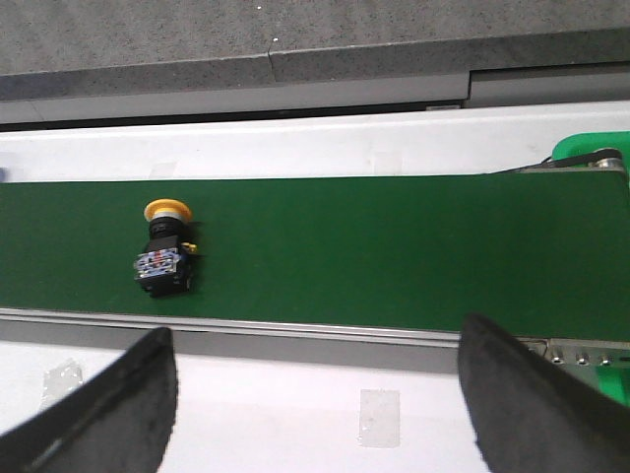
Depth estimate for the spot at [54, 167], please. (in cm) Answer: The depth is 63.8 centimetres.
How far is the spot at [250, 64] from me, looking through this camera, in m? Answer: The spot at [250, 64] sits about 0.551 metres away.
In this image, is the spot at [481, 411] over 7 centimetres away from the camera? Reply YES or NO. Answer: YES
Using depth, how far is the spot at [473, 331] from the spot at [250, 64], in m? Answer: Roughly 0.503 metres in a straight line.
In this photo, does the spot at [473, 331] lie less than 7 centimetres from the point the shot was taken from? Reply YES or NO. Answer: NO
